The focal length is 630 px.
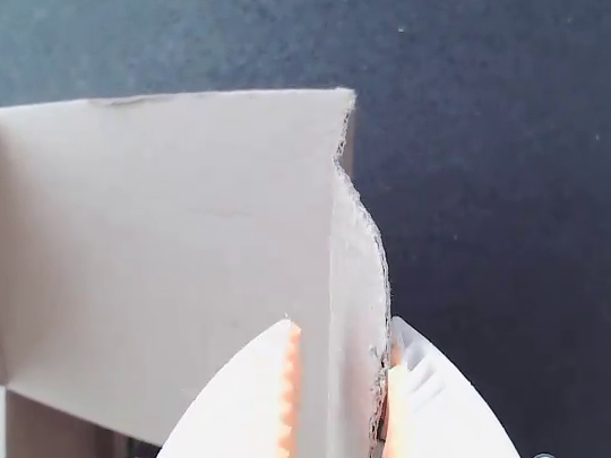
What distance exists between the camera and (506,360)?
0.26 metres

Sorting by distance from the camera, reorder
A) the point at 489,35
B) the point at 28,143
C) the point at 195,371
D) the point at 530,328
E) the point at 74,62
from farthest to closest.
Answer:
the point at 74,62
the point at 489,35
the point at 530,328
the point at 28,143
the point at 195,371

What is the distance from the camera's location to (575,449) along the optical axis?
24.2 cm

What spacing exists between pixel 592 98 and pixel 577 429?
156mm

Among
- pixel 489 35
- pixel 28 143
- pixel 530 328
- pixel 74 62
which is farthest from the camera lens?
pixel 74 62

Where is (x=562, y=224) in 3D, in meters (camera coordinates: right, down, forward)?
(0.116, -0.002, 0.263)

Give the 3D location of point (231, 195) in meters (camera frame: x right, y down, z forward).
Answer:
(-0.024, -0.011, 0.200)

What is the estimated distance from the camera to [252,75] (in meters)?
0.34

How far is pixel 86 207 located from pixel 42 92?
225 mm

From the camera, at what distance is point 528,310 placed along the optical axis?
0.861ft

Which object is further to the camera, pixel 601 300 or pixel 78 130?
pixel 601 300

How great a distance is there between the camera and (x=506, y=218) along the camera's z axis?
27.3cm

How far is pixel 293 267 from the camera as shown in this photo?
7.63 inches

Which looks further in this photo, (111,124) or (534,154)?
(534,154)

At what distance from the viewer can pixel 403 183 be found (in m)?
0.29

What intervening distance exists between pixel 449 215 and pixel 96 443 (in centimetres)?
22.6

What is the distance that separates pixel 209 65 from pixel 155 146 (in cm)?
15.3

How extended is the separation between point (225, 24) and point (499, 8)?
6.23 inches

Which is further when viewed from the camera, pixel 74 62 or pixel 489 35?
pixel 74 62

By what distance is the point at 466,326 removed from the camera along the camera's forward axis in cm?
27.1

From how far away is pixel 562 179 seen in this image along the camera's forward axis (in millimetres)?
267

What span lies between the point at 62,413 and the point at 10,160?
5.37 inches

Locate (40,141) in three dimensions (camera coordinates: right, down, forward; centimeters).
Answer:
(-10.8, -3.5, 22.8)
